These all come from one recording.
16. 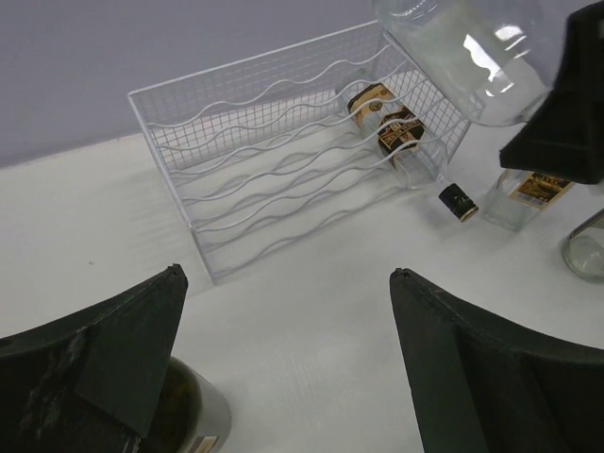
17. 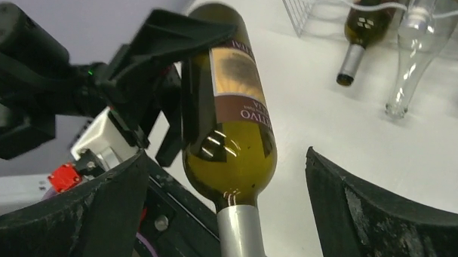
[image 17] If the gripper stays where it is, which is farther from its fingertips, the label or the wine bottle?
label
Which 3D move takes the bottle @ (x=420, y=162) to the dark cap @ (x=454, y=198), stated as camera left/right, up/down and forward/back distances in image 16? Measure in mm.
34 to the right, 53 down and 37 back
